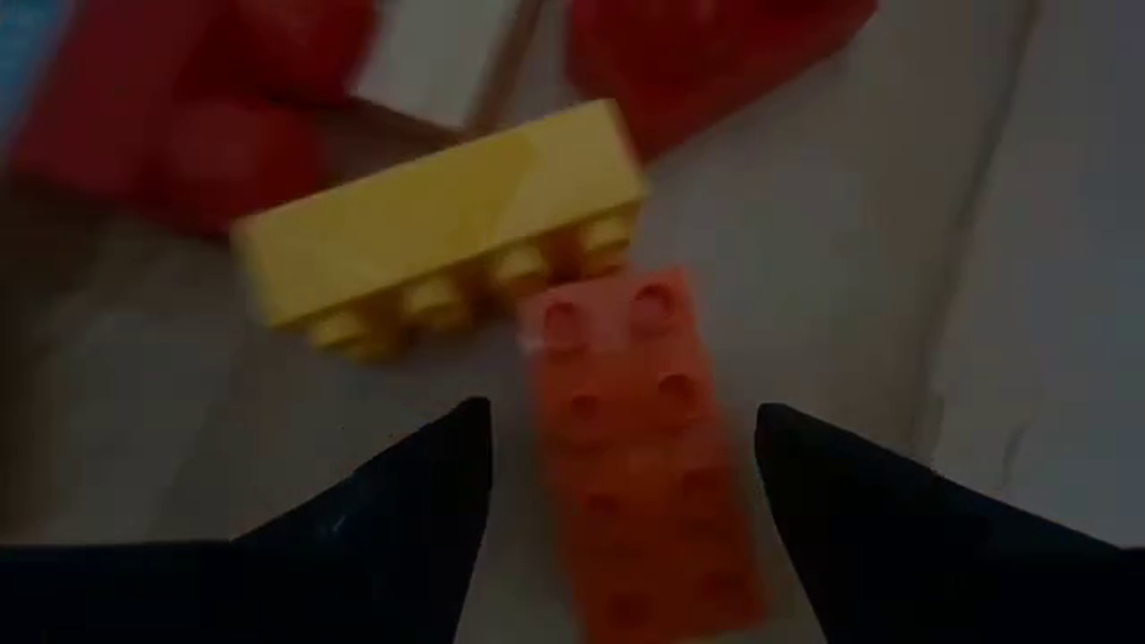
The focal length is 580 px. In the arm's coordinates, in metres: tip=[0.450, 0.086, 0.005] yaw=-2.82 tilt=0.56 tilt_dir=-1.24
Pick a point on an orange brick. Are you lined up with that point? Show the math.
Orange brick: pixel (625, 430)
Going straight down, the gripper lands at: (633, 421)
Error right in the image ≈ -0.003 m
Error up in the image ≈ -0.002 m
Image right, in the arm's axes = (cos(yaw), sin(yaw)) = (cos(-2.82), sin(-2.82)) = (-0.949, -0.316)
Image up, in the arm's axes = (-sin(yaw), cos(yaw)) = (0.316, -0.949)
Move = error right × image right + error up × image up = -0.003 × (-0.949, -0.316) + (-0.002) × (0.316, -0.949) = (0.002, 0.003) m
Goal = tip + move = (0.450, 0.086) + (0.002, 0.003) = (0.452, 0.089) m
Length of the move = √(0.002² + 0.003²) = 0.004 m
Lined up (within 0.02 m)? 0.004 < 0.02, so yes
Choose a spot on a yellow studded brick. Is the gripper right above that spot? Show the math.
Yellow studded brick: pixel (448, 213)
Going straight down, the gripper lands at: (633, 421)
Error right in the image ≈ -0.032 m
Error up in the image ≈ 0.032 m
Image right, in the arm's axes = (cos(yaw), sin(yaw)) = (cos(-2.82), sin(-2.82)) = (-0.949, -0.316)
Image up, in the arm's axes = (-sin(yaw), cos(yaw)) = (0.316, -0.949)
Move = error right × image right + error up × image up = -0.032 × (-0.949, -0.316) + 0.032 × (0.316, -0.949) = (0.040, -0.020) m
Goal = tip + move = (0.450, 0.086) + (0.040, -0.020) = (0.490, 0.066) m
Length of the move = √(0.040² + (-0.020)²) = 0.045 m
Lined up (within 0.02 m)? 0.045 ≥ 0.02, so no
